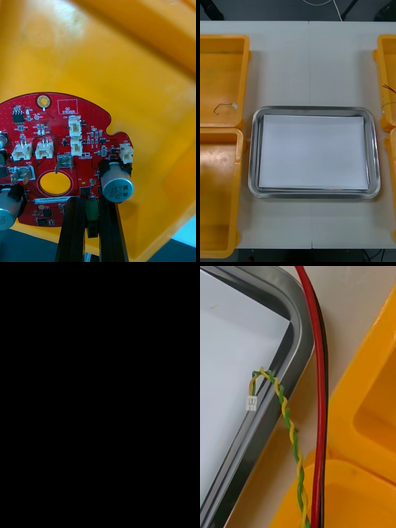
Input: Who is nearer to the camera, the point at <351, 280> or the point at <328, 460>?
Output: point at <328, 460>
Input: Out of the metal tray @ <294, 328> and the point at <395, 300>, which one is the farther away?
Output: metal tray @ <294, 328>
Input: Out of the point at <308, 330> and the point at <245, 416>, which one is the farther away?
Output: point at <245, 416>
Input: What's the range from the camera to the point at <305, 421> (m)? Digits only.
Output: 0.27
